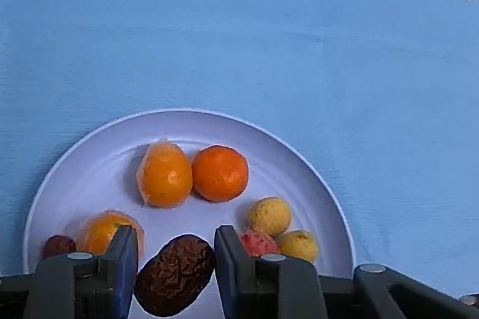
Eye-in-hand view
Between the orange at [220, 173] and the wrinkled dark red date at [176, 276], the one that lies farther from the camera is the orange.
The distance of the wrinkled dark red date at [176, 276] from the orange at [220, 173] is about 6.2 in.
The orange at [220, 173] is roughly 1.4 in across.
